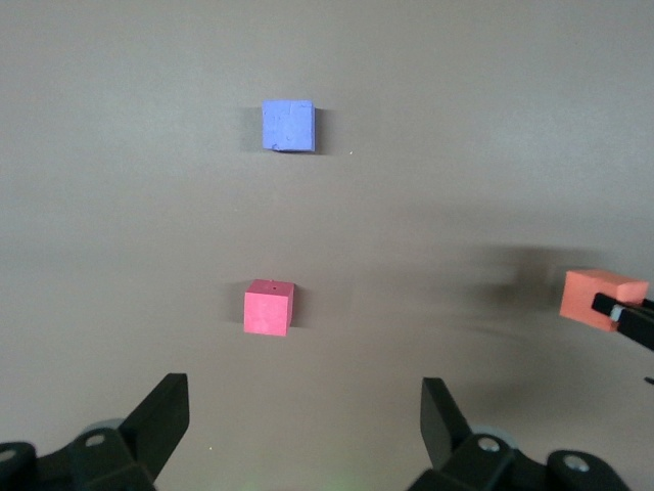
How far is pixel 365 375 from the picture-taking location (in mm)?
621

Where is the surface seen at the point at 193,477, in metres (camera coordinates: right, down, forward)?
(-0.234, 0.390, 0.674)

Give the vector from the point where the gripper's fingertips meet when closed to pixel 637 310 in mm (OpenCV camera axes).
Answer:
(340, 3, 258)

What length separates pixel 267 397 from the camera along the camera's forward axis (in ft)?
2.084

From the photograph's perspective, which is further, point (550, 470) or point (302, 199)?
point (302, 199)

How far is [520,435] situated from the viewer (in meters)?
0.632

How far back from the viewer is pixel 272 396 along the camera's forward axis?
63.4 centimetres

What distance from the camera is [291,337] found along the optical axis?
0.612m

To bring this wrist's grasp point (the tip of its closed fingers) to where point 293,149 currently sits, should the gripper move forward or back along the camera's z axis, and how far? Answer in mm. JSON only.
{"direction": "forward", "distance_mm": 333}

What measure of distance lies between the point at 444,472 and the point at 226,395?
60.7 centimetres

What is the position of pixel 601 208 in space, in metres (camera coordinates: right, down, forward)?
(0.382, -0.059, 0.553)

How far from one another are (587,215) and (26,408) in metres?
0.930

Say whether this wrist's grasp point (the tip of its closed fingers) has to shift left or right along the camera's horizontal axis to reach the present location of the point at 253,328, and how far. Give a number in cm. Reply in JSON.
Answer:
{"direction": "left", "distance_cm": 9.5}

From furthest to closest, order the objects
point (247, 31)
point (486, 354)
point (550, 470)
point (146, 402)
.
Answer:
point (486, 354)
point (247, 31)
point (146, 402)
point (550, 470)

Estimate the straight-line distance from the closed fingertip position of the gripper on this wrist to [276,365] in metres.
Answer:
0.480

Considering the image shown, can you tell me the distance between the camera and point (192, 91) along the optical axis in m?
0.540

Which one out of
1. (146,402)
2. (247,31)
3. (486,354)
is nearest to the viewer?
(146,402)

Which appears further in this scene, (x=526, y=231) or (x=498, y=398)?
(x=498, y=398)

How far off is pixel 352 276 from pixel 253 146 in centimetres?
23.3

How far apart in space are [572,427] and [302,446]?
17.10 inches

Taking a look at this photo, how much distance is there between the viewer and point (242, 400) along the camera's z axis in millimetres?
638

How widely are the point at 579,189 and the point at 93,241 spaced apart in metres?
0.709

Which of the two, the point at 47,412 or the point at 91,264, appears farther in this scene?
the point at 47,412

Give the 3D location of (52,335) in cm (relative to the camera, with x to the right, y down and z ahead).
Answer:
(-44.2, 13.5, 62.5)

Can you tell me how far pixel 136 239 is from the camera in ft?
1.928

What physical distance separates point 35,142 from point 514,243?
70.2 cm

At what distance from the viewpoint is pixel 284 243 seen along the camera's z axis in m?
0.581
